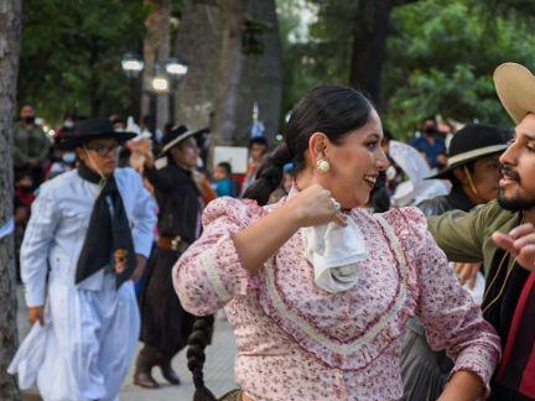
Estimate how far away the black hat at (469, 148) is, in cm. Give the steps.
Edges: (428, 177), (510, 136)
Actual span ~ 44.8 cm
Apparent span = sqrt((510 - 428)**2 + (177 - 136)**2) = 92 px
Focal length ~ 1230 px
Distance from the camera = focal length * actual span / apparent span = 1230 * 44.8 / 92 = 599.0 cm
